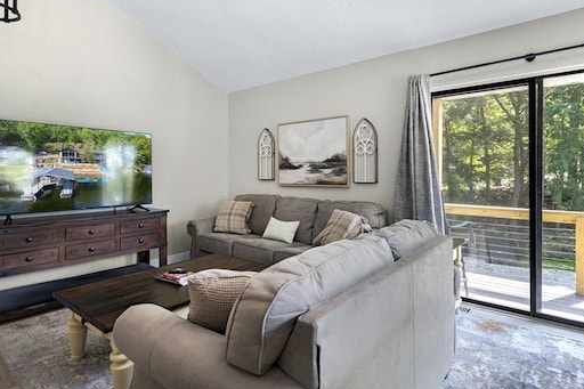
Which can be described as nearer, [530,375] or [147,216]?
[530,375]

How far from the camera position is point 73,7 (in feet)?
11.2

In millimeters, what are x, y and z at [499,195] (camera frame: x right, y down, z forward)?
(1853, 5, 3057)

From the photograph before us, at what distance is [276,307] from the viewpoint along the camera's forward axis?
3.41 feet

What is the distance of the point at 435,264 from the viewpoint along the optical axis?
185cm

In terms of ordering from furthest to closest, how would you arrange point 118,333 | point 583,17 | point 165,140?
1. point 165,140
2. point 583,17
3. point 118,333

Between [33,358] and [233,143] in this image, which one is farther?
[233,143]

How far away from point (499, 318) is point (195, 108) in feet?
13.6

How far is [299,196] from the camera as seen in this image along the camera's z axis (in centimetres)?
440

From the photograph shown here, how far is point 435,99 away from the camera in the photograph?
11.1 feet

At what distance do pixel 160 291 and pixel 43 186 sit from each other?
1.78 metres

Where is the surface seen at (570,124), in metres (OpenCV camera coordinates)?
(2.21, -0.56, 2.69)

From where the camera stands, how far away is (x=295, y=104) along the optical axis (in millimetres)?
4364

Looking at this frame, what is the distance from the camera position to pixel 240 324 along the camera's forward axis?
1.08m

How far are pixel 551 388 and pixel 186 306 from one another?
2167 millimetres

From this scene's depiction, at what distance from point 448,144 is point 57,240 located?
12.4 ft

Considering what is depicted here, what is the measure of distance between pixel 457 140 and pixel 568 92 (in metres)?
0.89

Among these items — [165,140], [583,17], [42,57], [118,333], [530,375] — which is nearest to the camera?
[118,333]

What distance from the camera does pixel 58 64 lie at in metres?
3.38

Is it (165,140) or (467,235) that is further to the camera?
(165,140)

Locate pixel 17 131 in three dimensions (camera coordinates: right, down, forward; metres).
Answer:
(-2.39, -0.55, 2.95)

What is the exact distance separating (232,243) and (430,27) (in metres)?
2.91

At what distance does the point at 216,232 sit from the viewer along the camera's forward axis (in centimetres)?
429
